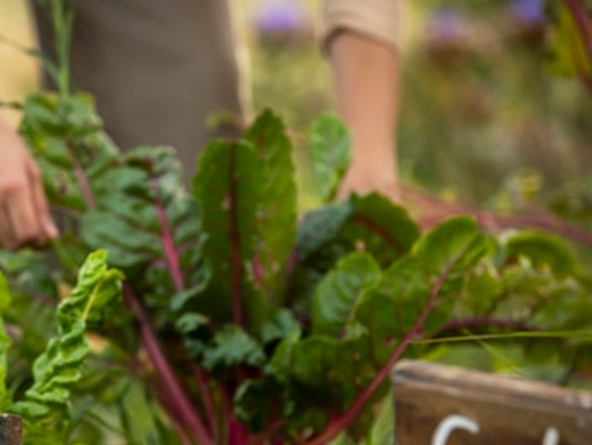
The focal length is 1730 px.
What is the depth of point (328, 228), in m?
1.801
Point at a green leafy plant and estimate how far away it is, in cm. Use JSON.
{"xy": [268, 290], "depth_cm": 180.7}
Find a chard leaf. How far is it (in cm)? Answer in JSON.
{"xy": [271, 217], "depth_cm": 177.0}
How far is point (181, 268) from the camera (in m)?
1.825
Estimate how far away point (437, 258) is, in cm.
168.5
